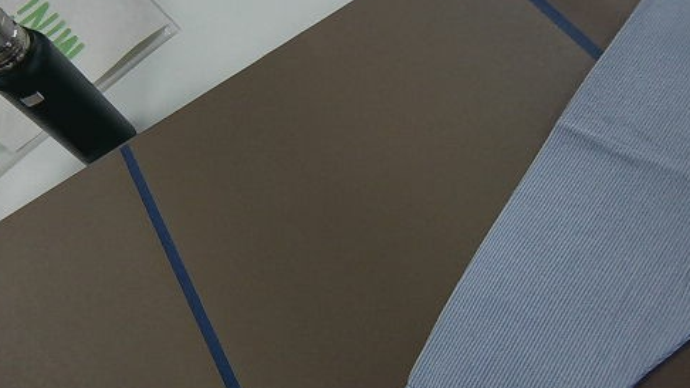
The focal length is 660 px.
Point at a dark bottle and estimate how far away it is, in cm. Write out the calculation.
Pixel: (26, 68)
Edges: (18, 107), (67, 58)
Apparent size = sqrt((67 - 18)**2 + (107 - 58)**2) = 69 px
Real size ~ 7.0 cm
Distance = focal length * real size / apparent size = 660 * 7.0 / 69 = 67.0 cm
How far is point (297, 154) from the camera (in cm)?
59.5
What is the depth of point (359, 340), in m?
0.507
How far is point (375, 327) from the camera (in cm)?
50.8
